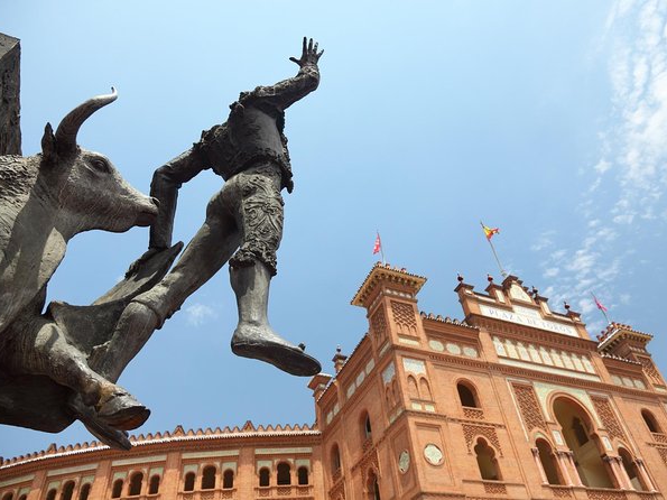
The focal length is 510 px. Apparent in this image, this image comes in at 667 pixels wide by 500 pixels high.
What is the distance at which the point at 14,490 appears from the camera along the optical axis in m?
21.2

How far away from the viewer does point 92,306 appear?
1466mm

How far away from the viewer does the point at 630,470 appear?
18.6 m

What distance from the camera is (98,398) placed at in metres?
1.16

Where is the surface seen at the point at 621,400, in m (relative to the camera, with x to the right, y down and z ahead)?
(11.60, 6.07, 20.14)

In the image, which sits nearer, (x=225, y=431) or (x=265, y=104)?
(x=265, y=104)

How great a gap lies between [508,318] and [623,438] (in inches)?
235

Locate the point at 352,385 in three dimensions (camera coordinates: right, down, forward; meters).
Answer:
(0.77, 5.42, 20.30)

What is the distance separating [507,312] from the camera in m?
21.5

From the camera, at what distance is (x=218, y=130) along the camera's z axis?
197cm

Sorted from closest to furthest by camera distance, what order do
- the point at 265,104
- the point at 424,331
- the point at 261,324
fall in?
1. the point at 261,324
2. the point at 265,104
3. the point at 424,331

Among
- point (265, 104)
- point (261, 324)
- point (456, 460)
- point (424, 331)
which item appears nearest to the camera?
point (261, 324)

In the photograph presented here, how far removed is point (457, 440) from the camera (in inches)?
626

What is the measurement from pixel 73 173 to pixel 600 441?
68.8 ft

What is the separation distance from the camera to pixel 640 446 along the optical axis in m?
18.8

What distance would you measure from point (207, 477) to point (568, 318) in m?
17.3

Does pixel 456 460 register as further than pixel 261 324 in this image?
Yes

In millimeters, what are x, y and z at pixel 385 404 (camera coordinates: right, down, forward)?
(1761, 5245, 17203)

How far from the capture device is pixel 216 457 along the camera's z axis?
71.0 feet

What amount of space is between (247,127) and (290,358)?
0.92 metres

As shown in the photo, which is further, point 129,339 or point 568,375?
point 568,375

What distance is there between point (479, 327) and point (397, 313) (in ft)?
11.8

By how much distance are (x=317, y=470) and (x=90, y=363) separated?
2219cm
